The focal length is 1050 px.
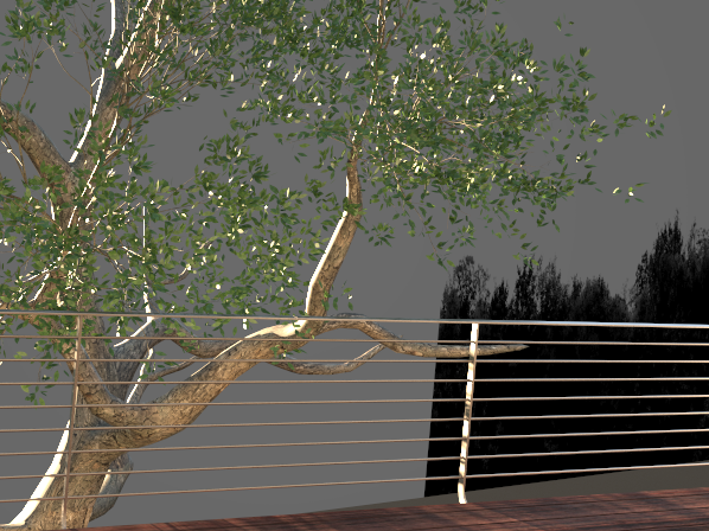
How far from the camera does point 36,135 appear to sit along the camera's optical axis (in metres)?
11.3

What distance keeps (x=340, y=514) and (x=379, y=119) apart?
110 inches

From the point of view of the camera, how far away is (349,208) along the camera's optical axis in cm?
805

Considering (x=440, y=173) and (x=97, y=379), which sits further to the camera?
(x=97, y=379)

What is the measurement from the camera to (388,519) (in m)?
4.21

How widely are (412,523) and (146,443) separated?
297 inches

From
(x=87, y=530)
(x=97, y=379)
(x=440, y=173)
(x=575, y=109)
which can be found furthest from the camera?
(x=97, y=379)

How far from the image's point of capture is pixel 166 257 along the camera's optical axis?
669 centimetres

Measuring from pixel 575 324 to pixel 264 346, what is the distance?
646 centimetres

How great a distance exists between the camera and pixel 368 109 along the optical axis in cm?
817

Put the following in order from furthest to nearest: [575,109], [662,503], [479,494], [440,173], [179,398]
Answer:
[479,494] → [179,398] → [440,173] → [575,109] → [662,503]

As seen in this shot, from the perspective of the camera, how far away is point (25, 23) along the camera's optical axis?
6810 mm

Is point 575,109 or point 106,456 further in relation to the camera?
point 106,456

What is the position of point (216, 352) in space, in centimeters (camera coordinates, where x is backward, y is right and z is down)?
(-1371, -178, 111)

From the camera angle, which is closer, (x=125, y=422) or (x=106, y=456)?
(x=125, y=422)

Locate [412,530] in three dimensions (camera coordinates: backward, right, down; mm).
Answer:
(-4114, 221, 1012)

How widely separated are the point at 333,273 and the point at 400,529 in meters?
5.74

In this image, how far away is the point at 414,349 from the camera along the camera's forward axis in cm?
1198

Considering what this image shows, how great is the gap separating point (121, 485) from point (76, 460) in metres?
3.73

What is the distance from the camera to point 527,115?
25.1 ft

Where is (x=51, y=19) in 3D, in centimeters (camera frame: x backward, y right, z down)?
(-726, -212, -172)

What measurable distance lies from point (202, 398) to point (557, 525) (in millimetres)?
7096

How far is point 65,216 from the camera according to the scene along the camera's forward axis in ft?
38.6
